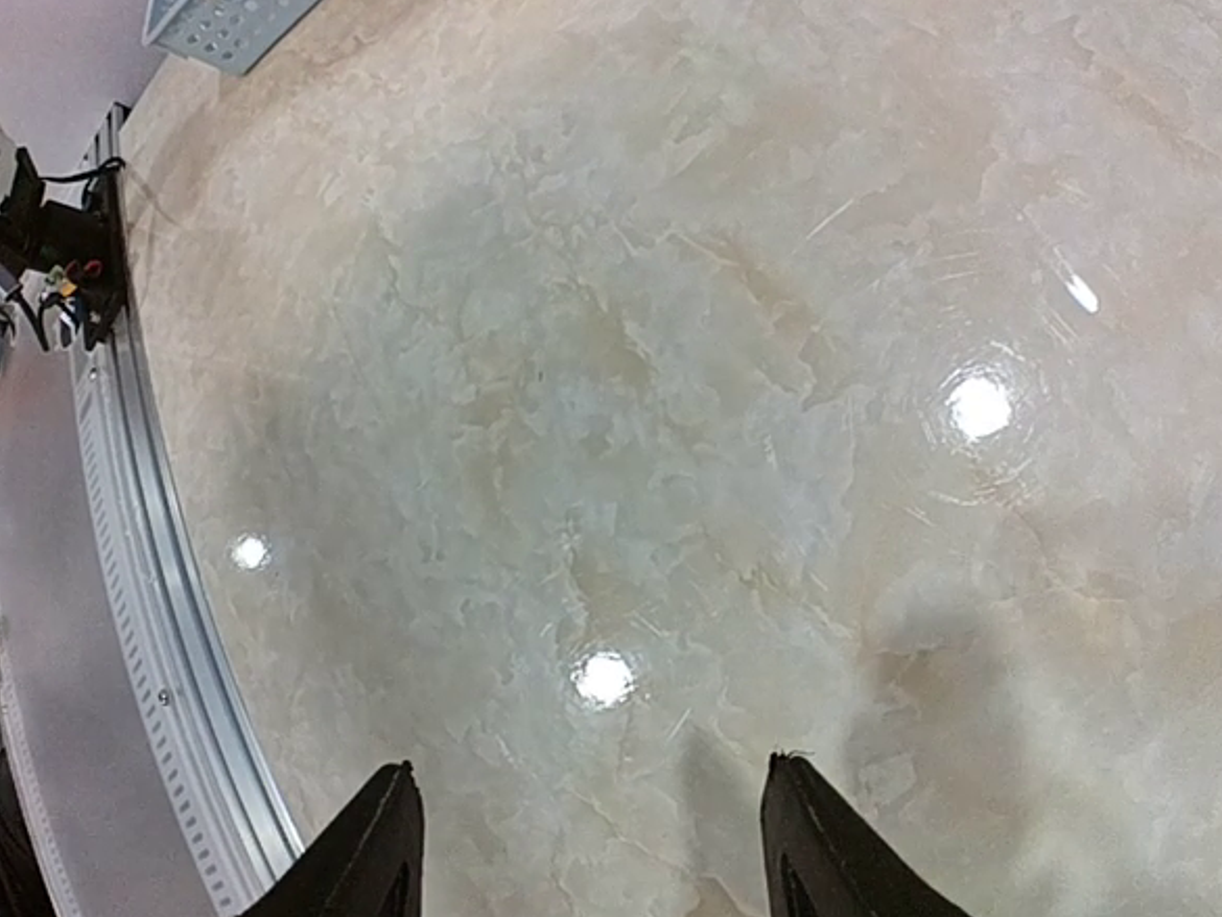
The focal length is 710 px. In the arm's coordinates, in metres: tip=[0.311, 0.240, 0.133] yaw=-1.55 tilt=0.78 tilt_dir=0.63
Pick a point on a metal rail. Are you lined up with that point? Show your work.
Metal rail: pixel (141, 625)
Spot straight below the gripper: (799, 667)
Gap right in the picture: about -0.412 m
Gap up in the picture: about -0.011 m (measured in the arm's xy plane; from this camera angle, the point appears above the landing spot)
Picture right, in the arm's axes = (cos(yaw), sin(yaw)) = (cos(-1.55), sin(-1.55)) = (0.021, -1.000)
Picture up, in the arm's axes = (-sin(yaw), cos(yaw)) = (1.000, 0.021)
Move = gap right * picture right + gap up * picture up = -0.412 * (0.021, -1.000) + (-0.011) * (1.000, 0.021) = (-0.020, 0.412) m
Goal = tip + move = (0.311, 0.240) + (-0.020, 0.412) = (0.291, 0.652) m
Distance to move = sqrt((-0.020)^2 + 0.412^2) = 0.412 m
Lined up (within 0.02 m)? 0.412 >= 0.02, so no
